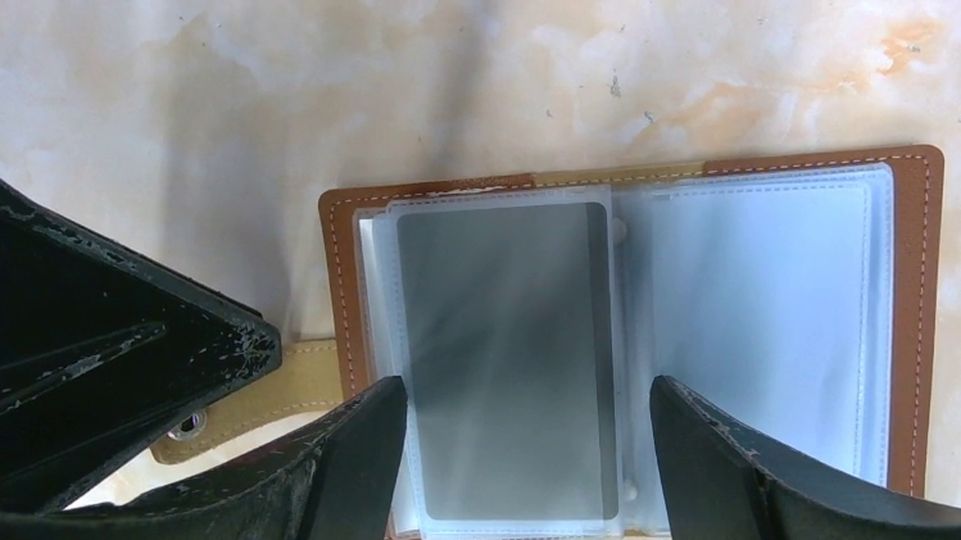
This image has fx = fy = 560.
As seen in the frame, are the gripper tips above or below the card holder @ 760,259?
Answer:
Below
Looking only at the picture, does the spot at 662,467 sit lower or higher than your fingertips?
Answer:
Lower
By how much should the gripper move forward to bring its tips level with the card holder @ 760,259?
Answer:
0.021 meters
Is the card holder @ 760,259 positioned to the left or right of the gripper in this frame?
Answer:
Right
